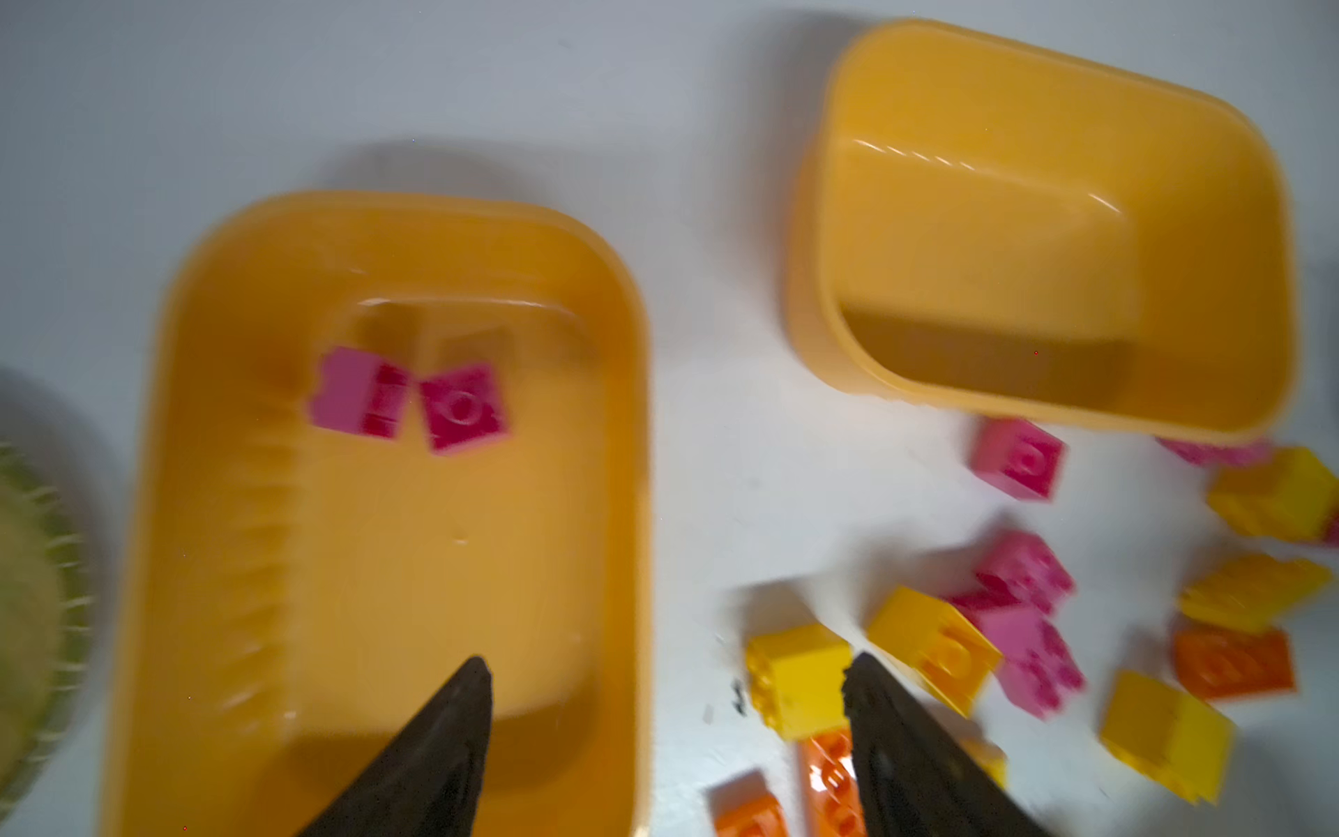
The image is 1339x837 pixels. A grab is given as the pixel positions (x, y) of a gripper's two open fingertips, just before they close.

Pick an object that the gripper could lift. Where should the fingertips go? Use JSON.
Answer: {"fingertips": [[894, 572], [934, 702]]}

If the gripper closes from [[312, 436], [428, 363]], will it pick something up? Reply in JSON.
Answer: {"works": false, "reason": "blocked"}

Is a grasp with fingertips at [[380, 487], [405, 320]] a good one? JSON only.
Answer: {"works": true}

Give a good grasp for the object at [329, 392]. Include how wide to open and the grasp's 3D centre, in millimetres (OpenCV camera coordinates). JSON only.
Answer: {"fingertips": [[356, 466], [390, 333]], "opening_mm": 57, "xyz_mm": [-132, -4, 211]}

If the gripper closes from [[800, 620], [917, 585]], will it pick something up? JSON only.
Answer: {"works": false, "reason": "finger_hits_object"}

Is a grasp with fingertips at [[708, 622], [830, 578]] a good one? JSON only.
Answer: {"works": false, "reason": "misses"}

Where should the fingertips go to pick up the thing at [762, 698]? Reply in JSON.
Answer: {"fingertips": [[711, 641], [851, 669]]}

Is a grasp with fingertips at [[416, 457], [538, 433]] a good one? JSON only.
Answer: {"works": true}

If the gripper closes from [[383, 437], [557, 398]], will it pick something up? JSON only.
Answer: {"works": false, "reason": "blocked"}

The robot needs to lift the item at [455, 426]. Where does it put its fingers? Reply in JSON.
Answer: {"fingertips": [[444, 347], [490, 483]]}

